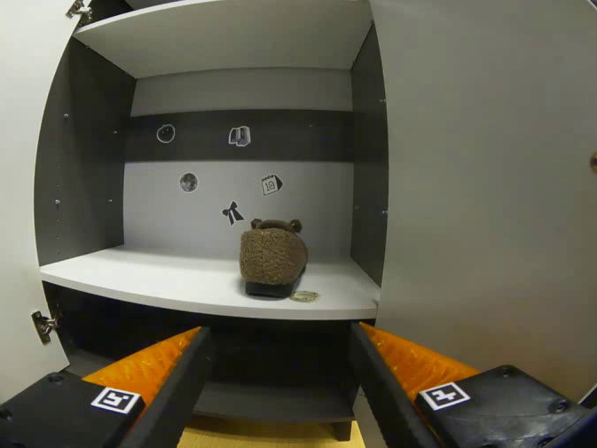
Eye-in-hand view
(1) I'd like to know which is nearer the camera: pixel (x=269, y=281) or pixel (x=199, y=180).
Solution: Pixel (x=269, y=281).
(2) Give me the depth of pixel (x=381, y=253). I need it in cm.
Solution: 36.0 cm.
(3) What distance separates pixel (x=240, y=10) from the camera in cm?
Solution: 29.9 cm.
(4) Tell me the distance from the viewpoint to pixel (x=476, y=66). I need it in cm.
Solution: 11.7 cm.
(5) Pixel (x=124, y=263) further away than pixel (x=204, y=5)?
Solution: Yes.
